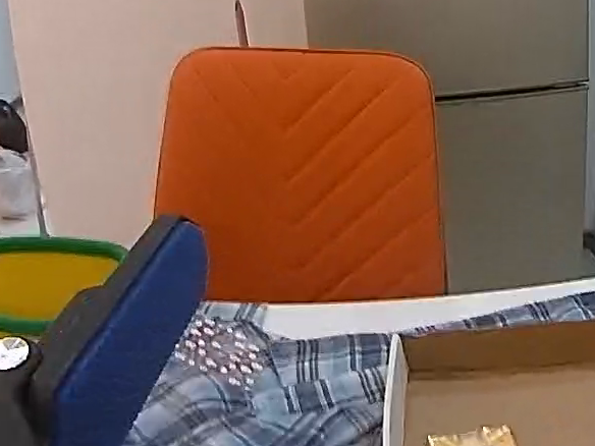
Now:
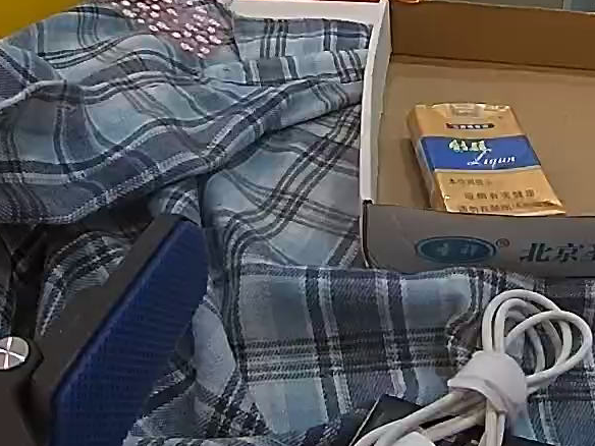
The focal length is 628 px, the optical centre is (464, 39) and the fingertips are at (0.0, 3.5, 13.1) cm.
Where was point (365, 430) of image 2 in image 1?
out of view
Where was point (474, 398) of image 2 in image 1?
out of view
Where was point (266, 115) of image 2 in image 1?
out of view
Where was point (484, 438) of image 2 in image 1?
out of view
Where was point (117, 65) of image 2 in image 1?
[181, 419]
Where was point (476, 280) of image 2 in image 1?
out of view
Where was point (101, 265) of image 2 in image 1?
out of view
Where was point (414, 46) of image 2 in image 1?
[426, 366]
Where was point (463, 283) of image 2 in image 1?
out of view
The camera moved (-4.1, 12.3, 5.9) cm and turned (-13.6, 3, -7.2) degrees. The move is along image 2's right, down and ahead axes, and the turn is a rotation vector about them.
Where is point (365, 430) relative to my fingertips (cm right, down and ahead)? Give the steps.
Match in image 1: out of view, so can't triangulate
Estimated depth ≈ 15.7 cm
Right of the camera ≈ -2.9 cm
Down from the camera ≈ 11.5 cm
From the fingertips = (right, down, depth) - fingertips = (-2.9, 11.5, 15.7) - (0.0, 3.5, 13.1) = (-2.9, 8.0, 2.6) cm
Is that point where the fingertips would close? no
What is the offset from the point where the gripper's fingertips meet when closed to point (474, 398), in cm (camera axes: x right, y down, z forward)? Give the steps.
Match in image 1: out of view, so can't triangulate
Estimated depth ≈ 16.6 cm
Right of the camera ≈ 0.3 cm
Down from the camera ≈ 10.8 cm
From the fingertips = (right, down, depth) - fingertips = (0.3, 10.8, 16.6) - (0.0, 3.5, 13.1) = (0.3, 7.3, 3.5) cm
Is that point where the fingertips would close? no
